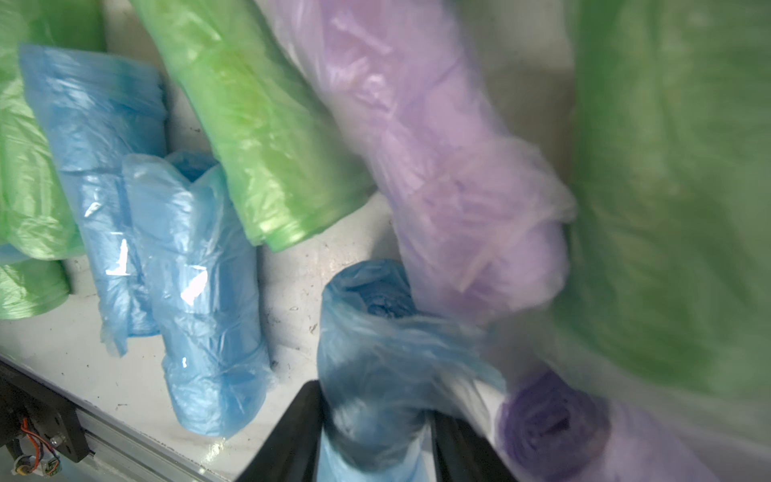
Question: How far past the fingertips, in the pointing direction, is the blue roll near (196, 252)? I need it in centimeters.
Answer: ~1.8 centimeters

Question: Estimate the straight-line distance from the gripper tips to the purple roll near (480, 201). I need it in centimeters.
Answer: ~7.4 centimeters

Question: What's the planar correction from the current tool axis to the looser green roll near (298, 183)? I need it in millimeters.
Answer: left by 21 millimeters, up by 69 millimeters

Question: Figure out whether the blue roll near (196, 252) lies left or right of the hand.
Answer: left

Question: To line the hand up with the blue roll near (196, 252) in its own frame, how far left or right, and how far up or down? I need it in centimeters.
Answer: left by 6.2 centimeters, up by 4.4 centimeters

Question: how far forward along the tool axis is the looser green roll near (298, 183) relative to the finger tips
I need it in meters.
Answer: ~0.005 meters

